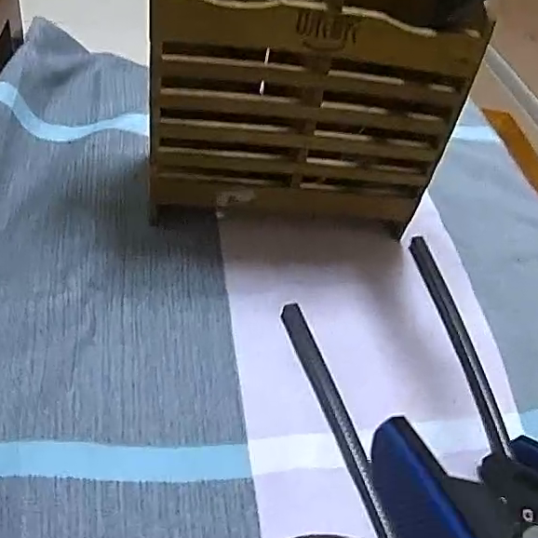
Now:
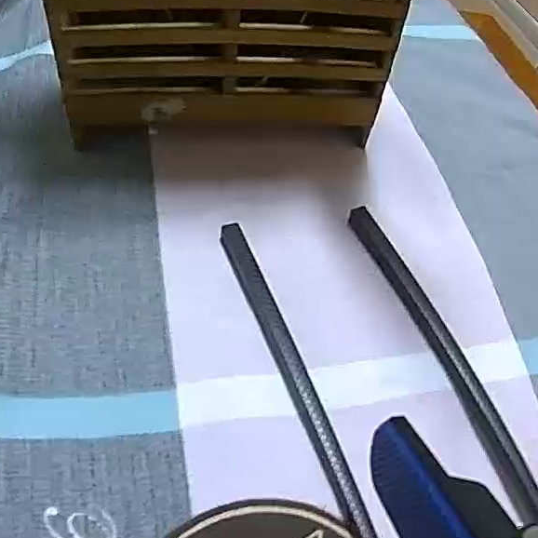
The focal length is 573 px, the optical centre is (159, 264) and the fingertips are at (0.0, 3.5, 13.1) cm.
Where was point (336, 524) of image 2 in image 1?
out of view
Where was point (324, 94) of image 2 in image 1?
[372, 193]
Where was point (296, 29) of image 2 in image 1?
[359, 139]
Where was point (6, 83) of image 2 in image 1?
[83, 153]
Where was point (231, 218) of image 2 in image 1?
[290, 298]
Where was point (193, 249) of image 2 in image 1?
[258, 324]
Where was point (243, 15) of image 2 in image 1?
[317, 125]
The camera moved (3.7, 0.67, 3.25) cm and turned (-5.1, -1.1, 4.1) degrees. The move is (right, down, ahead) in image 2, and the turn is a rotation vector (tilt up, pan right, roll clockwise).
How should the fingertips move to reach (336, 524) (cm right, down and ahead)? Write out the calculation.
Same point in image 1: out of view, so can't triangulate
Depth ~ 15.3 cm
Right of the camera ~ 5.3 cm
Down from the camera ~ 7.8 cm
From the fingertips = (right, down, depth) - fingertips = (5.3, 7.8, 15.3) - (0.0, 3.5, 13.1) = (5.3, 4.3, 2.2) cm
Between the fingers? no
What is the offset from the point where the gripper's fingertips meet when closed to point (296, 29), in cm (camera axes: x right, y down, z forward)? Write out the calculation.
Same point in image 1: (359, 139)
Lens distortion: large, but it mostly cancels out here
With the camera's turn undone = (359, 139) rotated by (5.1, 1.1, -4.1) degrees = (365, 68)
Disparity in x = 365 - 296 = 69 px
Pixels from centre = 365 - 159 = 206 px
Depth = (focal length * move right - pixels from centre * move ahead) / disparity = (573 * 3.7 - 206 * 3.25) / 69 = (2120.1 - 669.5) / 69 = 1450.6 / 69 = 21.0 cm
Right of the camera ~ 5.5 cm
Down from the camera ~ -9.4 cm
From the fingertips = (right, down, depth) - fingertips = (5.5, -9.4, 21.0) - (0.0, 3.5, 13.1) = (5.5, -12.9, 7.9) cm
Between the fingers? no
